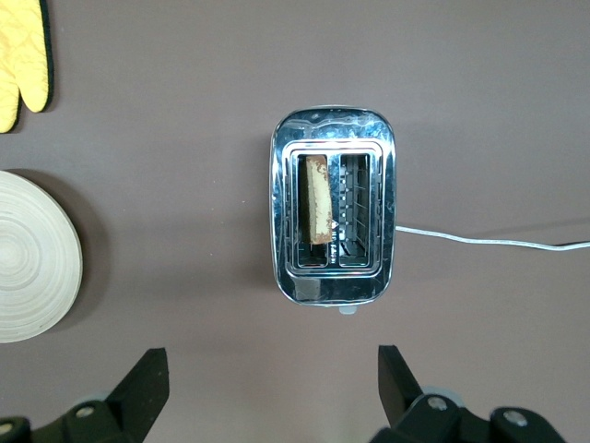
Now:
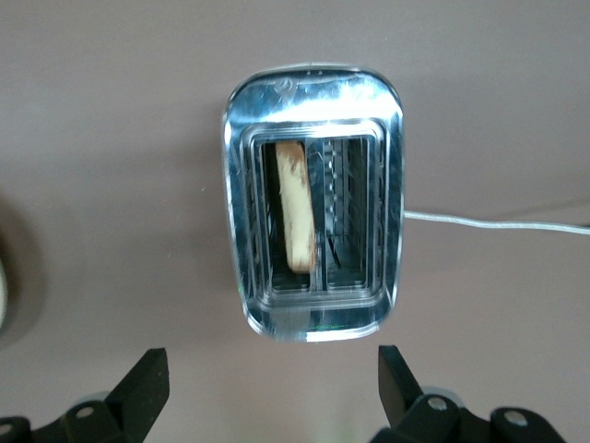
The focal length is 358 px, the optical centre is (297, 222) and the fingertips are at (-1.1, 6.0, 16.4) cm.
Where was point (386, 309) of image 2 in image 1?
[384, 285]
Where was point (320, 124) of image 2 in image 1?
[338, 143]
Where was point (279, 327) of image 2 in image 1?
[302, 292]
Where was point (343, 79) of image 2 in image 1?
[354, 115]
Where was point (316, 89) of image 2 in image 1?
[336, 120]
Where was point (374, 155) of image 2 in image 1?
[375, 167]
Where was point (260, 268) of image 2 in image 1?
[291, 246]
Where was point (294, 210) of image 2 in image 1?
[318, 194]
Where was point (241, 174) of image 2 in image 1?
[282, 175]
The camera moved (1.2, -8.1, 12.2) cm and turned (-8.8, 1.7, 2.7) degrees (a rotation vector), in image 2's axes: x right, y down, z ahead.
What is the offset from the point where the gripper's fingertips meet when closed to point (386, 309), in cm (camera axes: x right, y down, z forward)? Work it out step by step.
Match in image 1: (384, 285)
Lens distortion: small
Corrected for the turn = (384, 285) rotated by (8.8, -1.7, -2.7) degrees = (373, 225)
Shift in y = 225 - 309 = -84 px
Pixels from centre = 225 - 222 = 3 px
Depth = (focal length × move down - pixels from centre × move ahead) / shift = (358 × (-8.1) - 3 × 12.2) / (-84) = (-2899.8 - 36.6) / (-84) = -2936.4 / (-84) = 35.0 cm
Right of the camera = (x - centre x) × depth / focal length = (386 - 297) × 35.0 / 358 = 8.7 cm
Down from the camera = (y - centre y) × depth / focal length = (309 - 222) × 35.0 / 358 = 8.5 cm
From the fingertips = (right, down, depth) - fingertips = (8.7, 8.5, 35.0) - (-1.1, 6.0, 16.4) = (9.8, 2.5, 18.6) cm
Would closing now pinch that exact spot? no
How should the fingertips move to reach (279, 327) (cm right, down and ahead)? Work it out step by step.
Match in image 1: (302, 292)
Lens distortion: small
Corrected for the turn = (302, 292) rotated by (8.8, -1.7, -2.7) degrees = (293, 236)
Shift in y = 236 - 327 = -91 px
Pixels from centre = 236 - 222 = 14 px
Depth = (focal length × move down - pixels from centre × move ahead) / shift = (358 × (-8.1) - 14 × 12.2) / (-91) = (-2899.8 - 170.8) / (-91) = -3070.6 / (-91) = 33.7 cm
Right of the camera = (x - centre x) × depth / focal length = (279 - 297) × 33.7 / 358 = -1.7 cm
Down from the camera = (y - centre y) × depth / focal length = (327 - 222) × 33.7 / 358 = 9.9 cm
From the fingertips = (right, down, depth) - fingertips = (-1.7, 9.9, 33.7) - (-1.1, 6.0, 16.4) = (-0.6, 3.9, 17.3) cm
Would closing now pinch that exact spot? no
